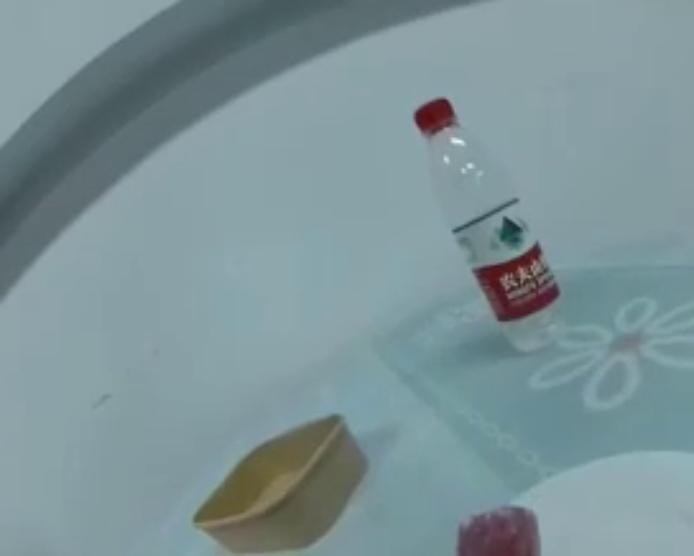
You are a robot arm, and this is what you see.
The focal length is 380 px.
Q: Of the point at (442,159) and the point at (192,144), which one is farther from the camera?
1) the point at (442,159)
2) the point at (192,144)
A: 2
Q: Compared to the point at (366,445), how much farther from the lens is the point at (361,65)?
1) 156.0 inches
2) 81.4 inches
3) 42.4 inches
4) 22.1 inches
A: 4
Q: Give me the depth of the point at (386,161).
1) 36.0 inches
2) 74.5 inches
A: 1
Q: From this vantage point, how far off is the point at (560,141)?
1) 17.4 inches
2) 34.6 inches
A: 2
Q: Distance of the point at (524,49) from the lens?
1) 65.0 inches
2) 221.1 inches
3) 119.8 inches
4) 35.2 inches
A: 4
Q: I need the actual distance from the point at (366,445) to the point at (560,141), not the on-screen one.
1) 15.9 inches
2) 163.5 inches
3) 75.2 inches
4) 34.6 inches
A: 4
